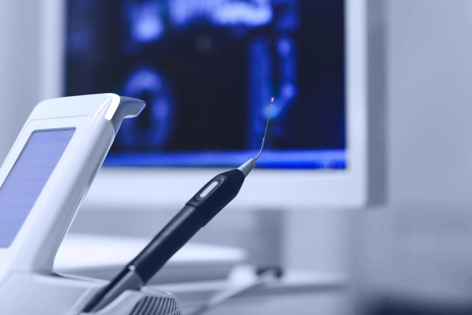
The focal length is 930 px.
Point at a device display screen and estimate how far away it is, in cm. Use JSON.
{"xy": [22, 188], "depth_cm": 58.3}
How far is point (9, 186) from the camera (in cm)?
59.8
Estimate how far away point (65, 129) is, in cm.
59.0
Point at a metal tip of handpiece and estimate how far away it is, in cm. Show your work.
Position in the image: (252, 161)
Edge pixels: (244, 176), (273, 97)
Apparent size = sqrt((273 - 244)^2 + (176 - 97)^2) = 84 px
Real size: about 5.1 cm
Depth = focal length * real size / apparent size = 930 * 5.1 / 84 = 56.5 cm
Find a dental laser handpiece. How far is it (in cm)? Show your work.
Position in the image: (178, 231)
Edge pixels: (83, 310), (273, 102)
Apparent size = sqrt((273 - 83)^2 + (310 - 102)^2) = 282 px
Real size: about 16.2 cm
Depth = focal length * real size / apparent size = 930 * 16.2 / 282 = 53.4 cm
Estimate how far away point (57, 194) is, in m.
0.552
